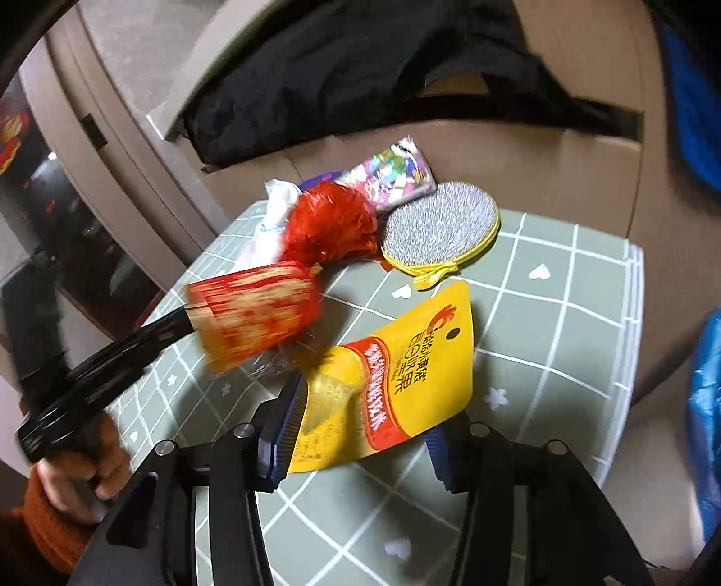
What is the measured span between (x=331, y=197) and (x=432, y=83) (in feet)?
0.434

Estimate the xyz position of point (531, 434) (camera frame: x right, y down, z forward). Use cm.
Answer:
(9.0, 6.7, 11.1)

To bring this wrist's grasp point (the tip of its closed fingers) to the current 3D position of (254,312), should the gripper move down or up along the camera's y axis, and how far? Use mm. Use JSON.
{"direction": "up", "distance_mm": 33}

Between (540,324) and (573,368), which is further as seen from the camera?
(540,324)

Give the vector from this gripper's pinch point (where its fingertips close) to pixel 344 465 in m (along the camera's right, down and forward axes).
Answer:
(-0.010, 0.059, 0.017)

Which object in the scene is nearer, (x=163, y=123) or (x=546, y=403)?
(x=546, y=403)

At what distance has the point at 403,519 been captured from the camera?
0.371 feet

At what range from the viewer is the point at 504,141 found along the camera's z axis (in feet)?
0.575

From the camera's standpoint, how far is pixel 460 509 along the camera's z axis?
0.342 feet

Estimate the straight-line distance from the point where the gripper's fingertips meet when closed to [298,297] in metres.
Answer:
0.067

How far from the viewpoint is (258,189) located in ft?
1.679

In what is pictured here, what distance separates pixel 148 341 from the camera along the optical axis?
0.134 metres

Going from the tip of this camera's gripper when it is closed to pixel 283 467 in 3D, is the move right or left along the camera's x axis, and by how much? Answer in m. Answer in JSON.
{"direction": "left", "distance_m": 0.023}

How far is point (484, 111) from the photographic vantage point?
0.168 meters

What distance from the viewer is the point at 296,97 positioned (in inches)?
9.19

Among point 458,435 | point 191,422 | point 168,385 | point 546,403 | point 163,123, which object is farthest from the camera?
point 163,123

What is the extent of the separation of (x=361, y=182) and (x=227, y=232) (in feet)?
1.123

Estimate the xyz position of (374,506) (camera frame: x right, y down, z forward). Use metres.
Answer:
(0.009, 0.111, 0.123)

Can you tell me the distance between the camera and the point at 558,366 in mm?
126

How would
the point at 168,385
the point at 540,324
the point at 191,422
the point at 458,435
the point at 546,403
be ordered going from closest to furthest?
the point at 458,435
the point at 546,403
the point at 540,324
the point at 191,422
the point at 168,385

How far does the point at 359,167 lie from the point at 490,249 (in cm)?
15.2

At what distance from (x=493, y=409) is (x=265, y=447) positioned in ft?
0.389

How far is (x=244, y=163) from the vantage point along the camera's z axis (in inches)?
18.39

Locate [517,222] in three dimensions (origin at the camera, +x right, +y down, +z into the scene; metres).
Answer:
(0.134, -0.070, 0.199)

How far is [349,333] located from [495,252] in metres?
0.131

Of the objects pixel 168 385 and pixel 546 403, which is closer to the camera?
pixel 546 403

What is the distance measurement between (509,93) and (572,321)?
164 mm
